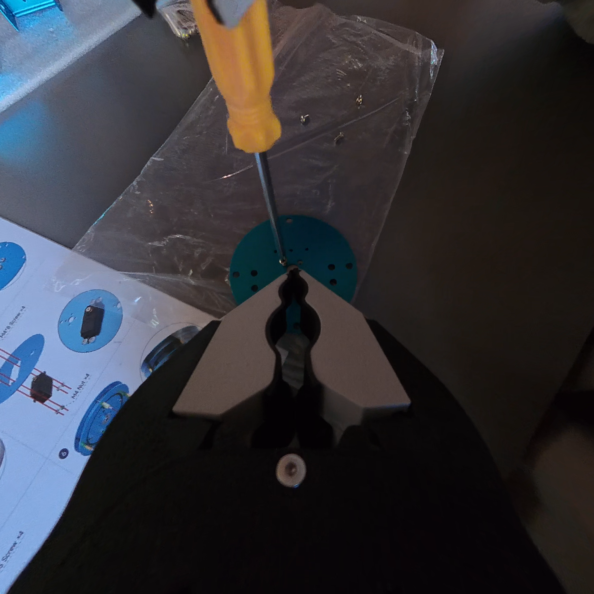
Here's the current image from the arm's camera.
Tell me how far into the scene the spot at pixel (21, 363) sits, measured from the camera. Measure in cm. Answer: 15.0 centimetres
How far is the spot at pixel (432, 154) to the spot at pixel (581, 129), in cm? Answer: 11.5 centimetres
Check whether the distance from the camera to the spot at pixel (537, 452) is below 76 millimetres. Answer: no
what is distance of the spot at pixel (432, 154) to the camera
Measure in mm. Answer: 184 millimetres
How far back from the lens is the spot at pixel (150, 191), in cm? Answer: 18.1 centimetres
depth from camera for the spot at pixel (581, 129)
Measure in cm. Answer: 18.7 centimetres
